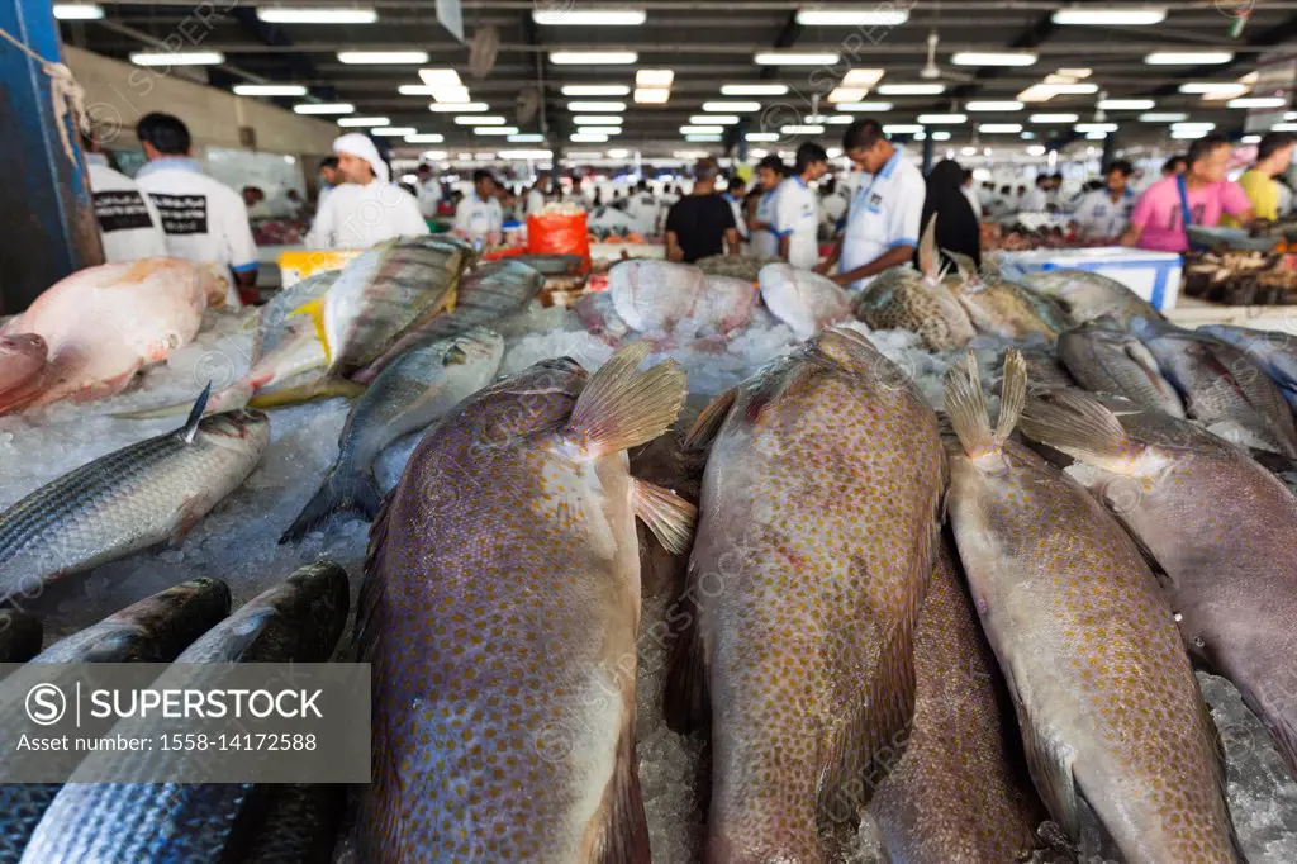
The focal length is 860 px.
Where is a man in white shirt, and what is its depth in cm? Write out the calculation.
Position in the image: (195, 207)
Endpoints: (141, 118), (252, 300)
Apparent span = √((252 − 141)² + (300 − 118)²) = 213 px
Physical span ≈ 77.6 cm
Depth = focal length × physical span ÷ apparent span = 860 × 77.6 ÷ 213 = 313.3 cm
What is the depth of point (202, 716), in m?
0.759
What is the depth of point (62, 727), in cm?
76.8
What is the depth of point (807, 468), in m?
0.945
